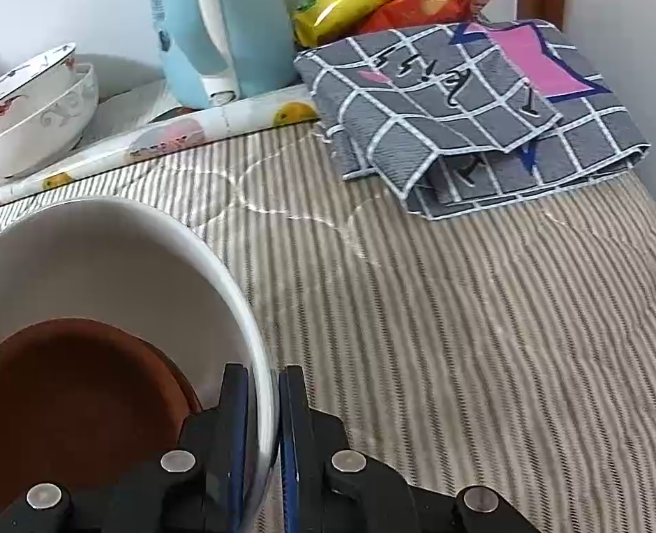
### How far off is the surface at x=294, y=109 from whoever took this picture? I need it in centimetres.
Looks like 36 cm.

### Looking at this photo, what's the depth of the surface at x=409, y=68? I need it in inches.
Around 13 in.

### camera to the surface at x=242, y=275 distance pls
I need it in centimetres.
The surface at x=242, y=275 sits about 28 cm away.

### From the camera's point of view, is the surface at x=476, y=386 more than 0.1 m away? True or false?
True.

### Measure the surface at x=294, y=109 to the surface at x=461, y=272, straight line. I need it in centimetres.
Around 20 cm, point to point.

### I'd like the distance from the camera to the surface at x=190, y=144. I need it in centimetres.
Depth: 37 cm.

